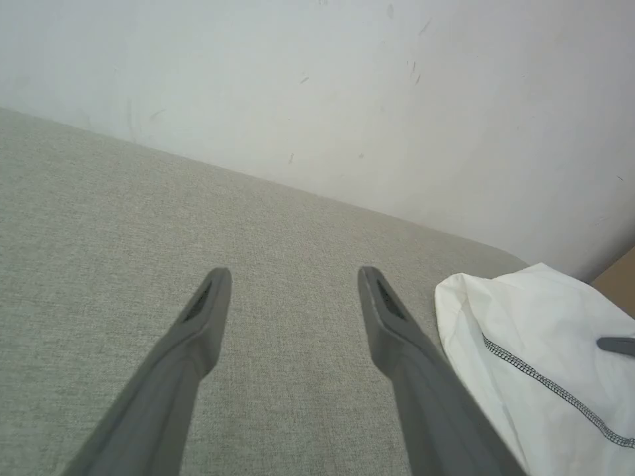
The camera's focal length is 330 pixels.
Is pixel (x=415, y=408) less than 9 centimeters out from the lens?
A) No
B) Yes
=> B
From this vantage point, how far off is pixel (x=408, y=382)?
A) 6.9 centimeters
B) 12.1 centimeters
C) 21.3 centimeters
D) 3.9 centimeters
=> A
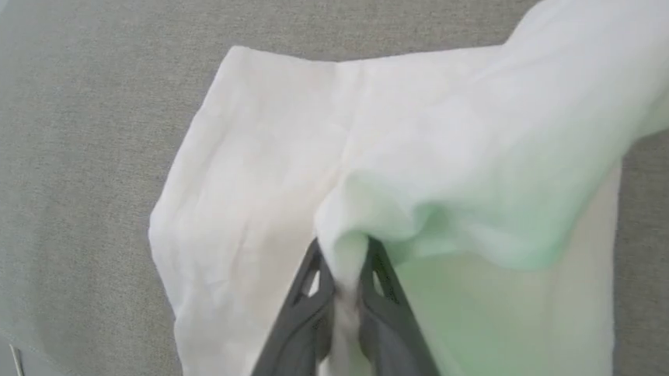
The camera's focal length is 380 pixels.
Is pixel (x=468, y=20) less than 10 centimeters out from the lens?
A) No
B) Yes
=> A
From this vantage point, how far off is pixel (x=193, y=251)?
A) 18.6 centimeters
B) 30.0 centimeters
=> A
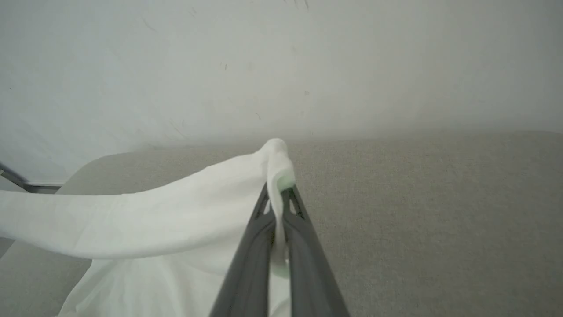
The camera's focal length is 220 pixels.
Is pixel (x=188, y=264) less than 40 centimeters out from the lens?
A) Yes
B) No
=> A
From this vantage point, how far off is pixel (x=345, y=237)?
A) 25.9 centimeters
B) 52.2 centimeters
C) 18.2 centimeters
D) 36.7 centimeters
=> A
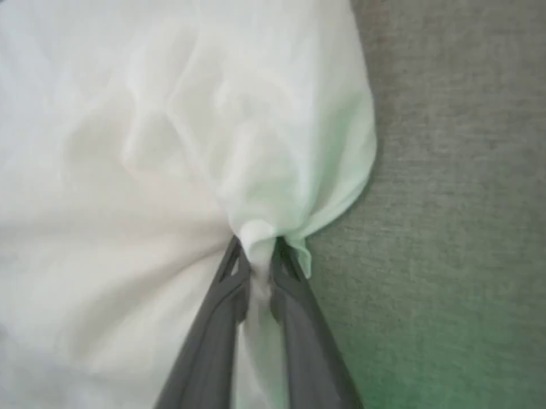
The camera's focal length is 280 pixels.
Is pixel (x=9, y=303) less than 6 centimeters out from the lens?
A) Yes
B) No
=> B
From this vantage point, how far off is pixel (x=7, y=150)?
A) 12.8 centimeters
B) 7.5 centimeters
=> A
